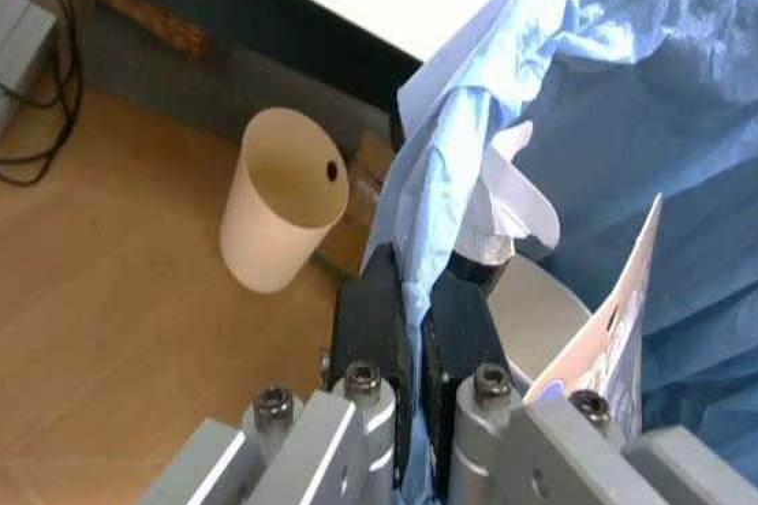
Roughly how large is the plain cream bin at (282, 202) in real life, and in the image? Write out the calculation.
Real size: about 21.7 cm
Endpoints: (231, 189), (339, 217)
Size in pixels = sqrt((339 - 231)^2 + (217 - 189)^2) = 112 px
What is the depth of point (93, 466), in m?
0.723
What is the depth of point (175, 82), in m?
0.989
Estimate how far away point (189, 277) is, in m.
0.924
